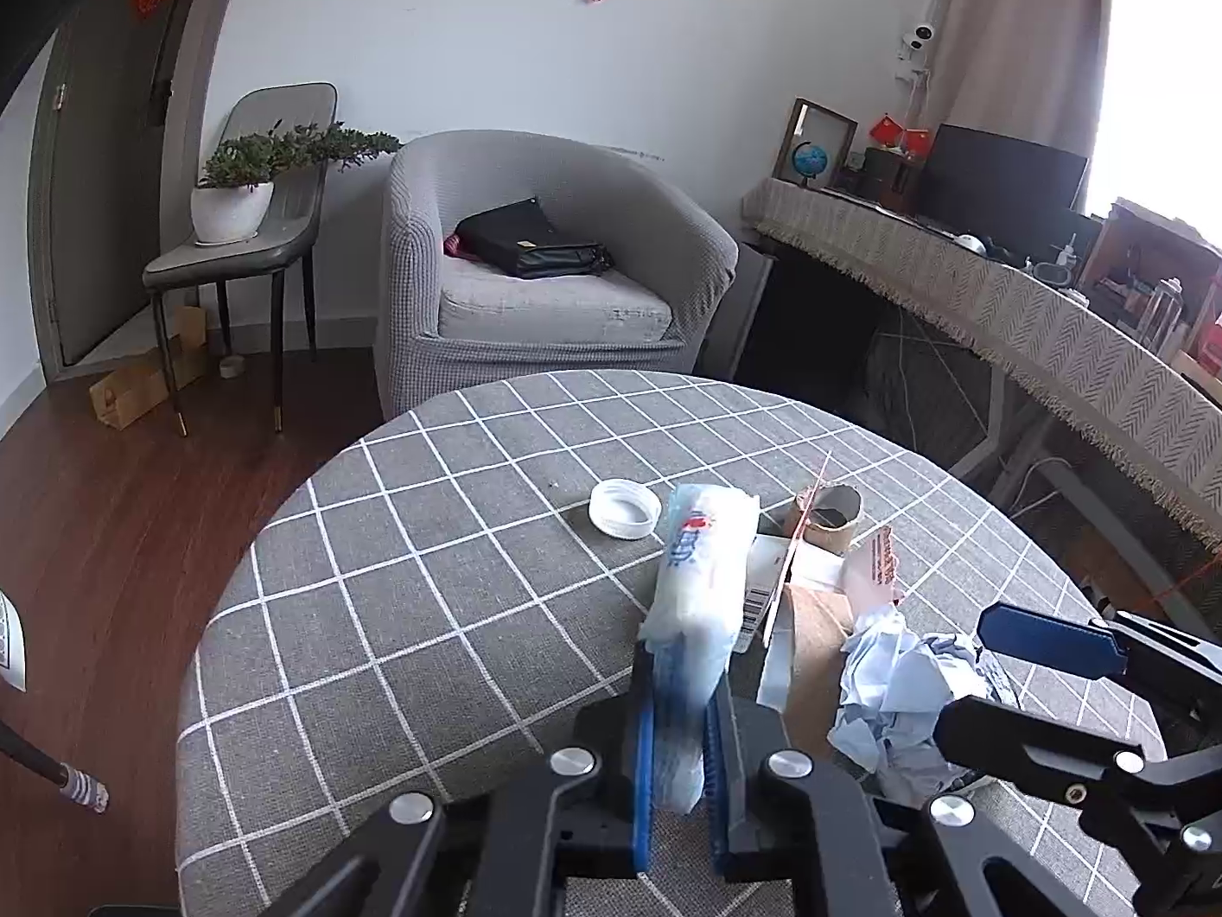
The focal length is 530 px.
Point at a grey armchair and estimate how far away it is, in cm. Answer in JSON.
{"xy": [458, 325], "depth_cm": 83.9}
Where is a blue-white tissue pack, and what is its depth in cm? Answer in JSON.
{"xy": [689, 633], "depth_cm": 9.3}
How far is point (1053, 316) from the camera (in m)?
0.68
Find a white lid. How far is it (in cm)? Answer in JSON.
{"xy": [626, 512], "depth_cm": 24.0}
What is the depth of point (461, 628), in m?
0.17
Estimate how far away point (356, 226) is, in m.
1.09
